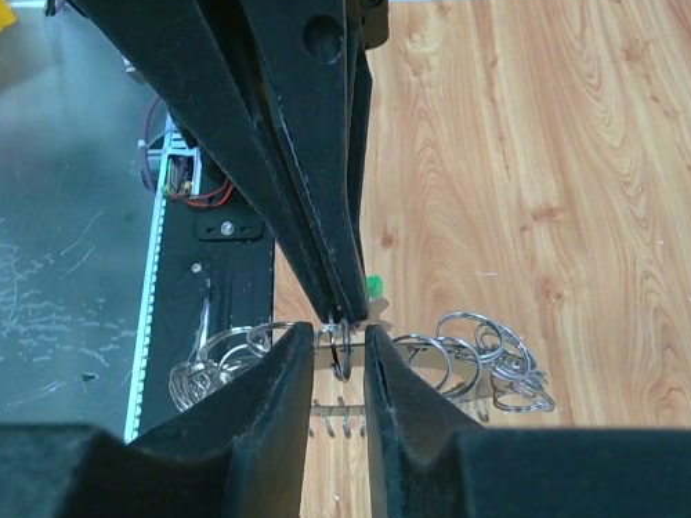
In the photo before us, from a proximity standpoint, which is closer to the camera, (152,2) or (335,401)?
(152,2)

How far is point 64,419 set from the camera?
0.49 m

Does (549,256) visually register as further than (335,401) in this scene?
Yes

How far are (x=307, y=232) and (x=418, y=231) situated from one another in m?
0.43

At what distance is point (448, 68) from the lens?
645 millimetres

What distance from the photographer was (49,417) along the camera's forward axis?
49.1 cm

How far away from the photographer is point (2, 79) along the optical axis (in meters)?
0.67

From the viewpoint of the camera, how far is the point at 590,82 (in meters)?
0.63

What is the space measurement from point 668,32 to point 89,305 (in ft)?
2.43

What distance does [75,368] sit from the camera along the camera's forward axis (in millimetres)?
509

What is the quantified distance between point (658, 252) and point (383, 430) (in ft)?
1.82

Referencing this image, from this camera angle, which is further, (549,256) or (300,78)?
(549,256)

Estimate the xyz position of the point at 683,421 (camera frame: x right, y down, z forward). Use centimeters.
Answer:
(30.2, 14.6, 46.5)

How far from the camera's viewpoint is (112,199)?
1.926 feet

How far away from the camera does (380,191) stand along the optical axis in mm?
579

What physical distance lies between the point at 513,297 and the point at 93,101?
53.0 cm

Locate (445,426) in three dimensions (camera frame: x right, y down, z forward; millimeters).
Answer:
(15, 25, 81)
